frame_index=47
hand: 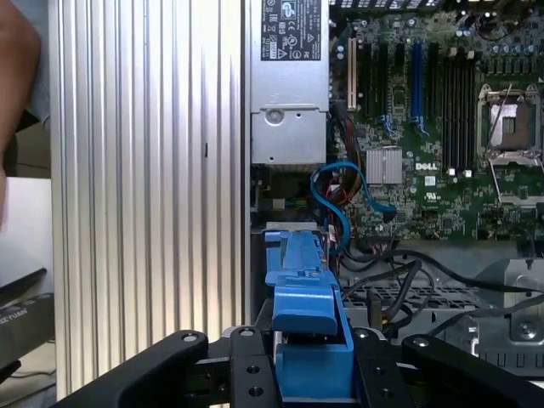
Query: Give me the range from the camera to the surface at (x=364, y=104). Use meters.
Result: 0.418m
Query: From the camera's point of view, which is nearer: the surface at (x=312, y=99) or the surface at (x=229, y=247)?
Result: The surface at (x=312, y=99)
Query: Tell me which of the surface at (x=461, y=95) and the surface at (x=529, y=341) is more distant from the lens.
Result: The surface at (x=461, y=95)
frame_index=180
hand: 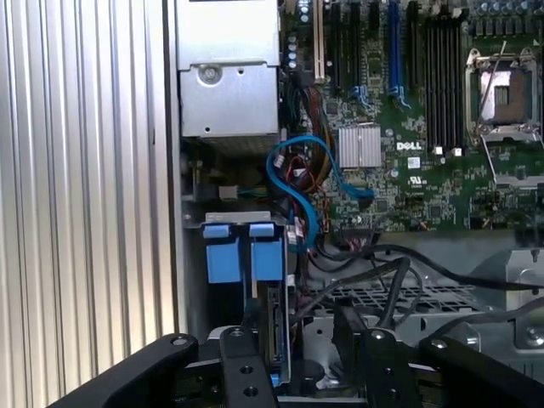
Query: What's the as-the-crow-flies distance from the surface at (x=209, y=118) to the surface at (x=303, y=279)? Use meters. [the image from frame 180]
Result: 0.176m
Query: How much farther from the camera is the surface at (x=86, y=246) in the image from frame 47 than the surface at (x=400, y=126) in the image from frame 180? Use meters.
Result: 0.096m
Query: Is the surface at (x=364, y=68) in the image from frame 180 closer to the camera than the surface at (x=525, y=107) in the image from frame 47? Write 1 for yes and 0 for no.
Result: 1
